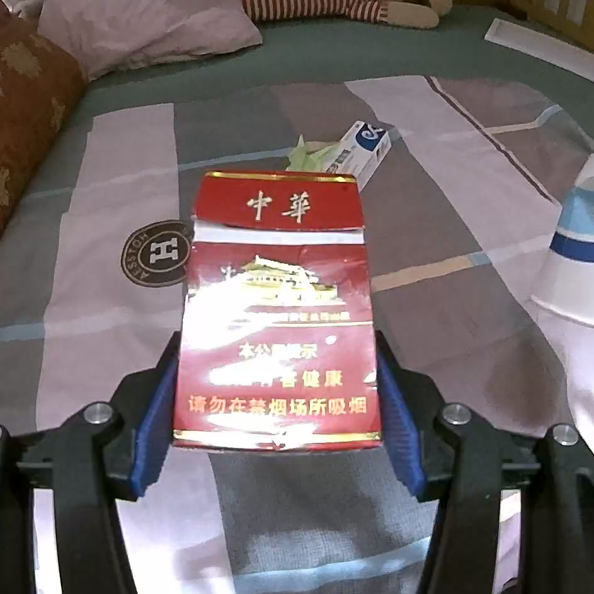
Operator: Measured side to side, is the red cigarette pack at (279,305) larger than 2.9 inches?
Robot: nope
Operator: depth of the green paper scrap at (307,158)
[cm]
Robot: 37.7 centimeters
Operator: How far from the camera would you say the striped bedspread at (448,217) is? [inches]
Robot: 14.5 inches
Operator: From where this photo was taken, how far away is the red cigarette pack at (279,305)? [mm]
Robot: 111 millimeters
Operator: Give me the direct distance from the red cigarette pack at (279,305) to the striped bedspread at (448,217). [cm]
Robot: 31.3 centimeters
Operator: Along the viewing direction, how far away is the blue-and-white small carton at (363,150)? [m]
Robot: 0.413 meters
